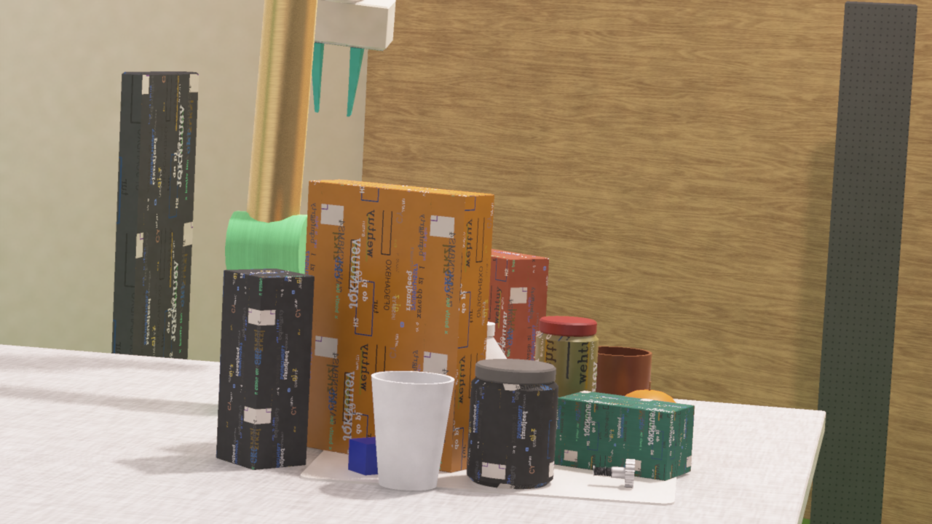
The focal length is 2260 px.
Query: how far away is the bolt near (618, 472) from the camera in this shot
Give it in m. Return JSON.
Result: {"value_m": 2.31}
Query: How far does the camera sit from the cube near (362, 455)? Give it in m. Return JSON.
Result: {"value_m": 2.31}
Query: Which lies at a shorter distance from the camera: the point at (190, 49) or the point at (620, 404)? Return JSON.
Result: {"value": "point at (620, 404)"}
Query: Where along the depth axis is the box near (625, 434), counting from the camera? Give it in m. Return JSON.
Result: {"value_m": 2.37}
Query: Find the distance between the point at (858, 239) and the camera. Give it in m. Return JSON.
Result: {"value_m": 4.82}
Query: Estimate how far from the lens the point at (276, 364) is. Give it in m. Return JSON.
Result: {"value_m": 2.32}
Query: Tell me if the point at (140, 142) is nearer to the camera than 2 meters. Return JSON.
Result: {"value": false}
